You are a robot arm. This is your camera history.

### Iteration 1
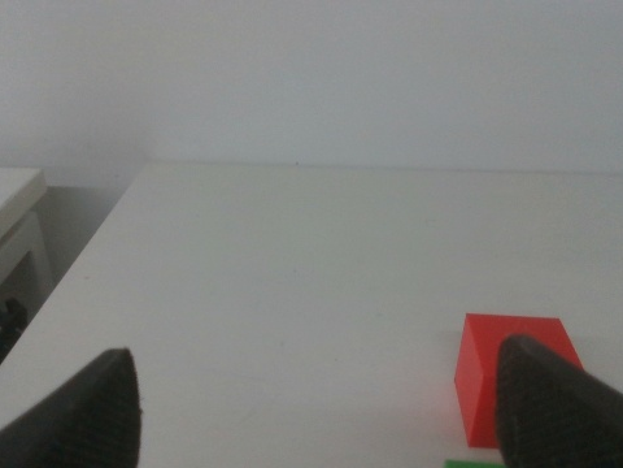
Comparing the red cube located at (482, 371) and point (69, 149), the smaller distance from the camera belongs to the red cube located at (482, 371).

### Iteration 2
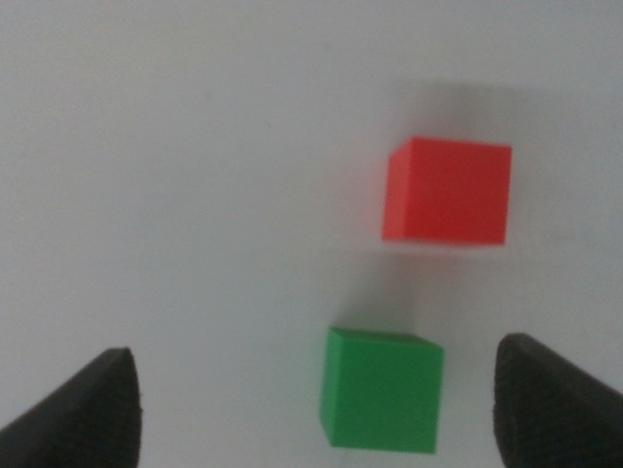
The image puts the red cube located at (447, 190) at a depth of 283 mm.

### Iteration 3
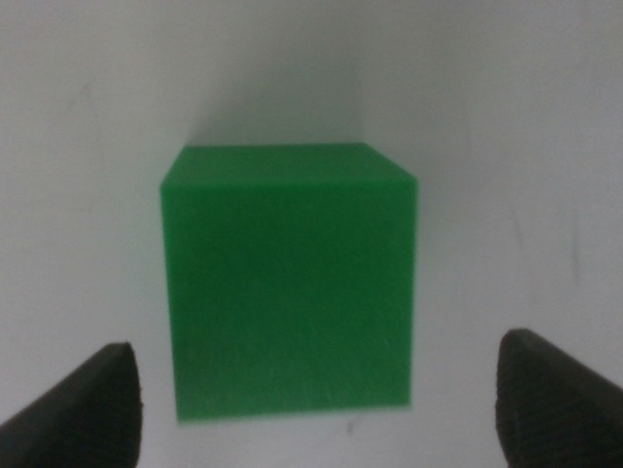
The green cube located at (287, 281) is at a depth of 114 mm.
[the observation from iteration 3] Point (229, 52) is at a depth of 146 mm.
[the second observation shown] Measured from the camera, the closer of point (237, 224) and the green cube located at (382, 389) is the green cube located at (382, 389).
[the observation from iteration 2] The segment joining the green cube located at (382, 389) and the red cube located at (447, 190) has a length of 98 mm.
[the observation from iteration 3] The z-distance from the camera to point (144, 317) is 163 mm.
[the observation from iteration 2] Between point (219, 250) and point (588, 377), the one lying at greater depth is point (219, 250).
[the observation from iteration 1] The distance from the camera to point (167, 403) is 346 mm.
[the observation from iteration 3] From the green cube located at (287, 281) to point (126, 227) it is 62 mm.
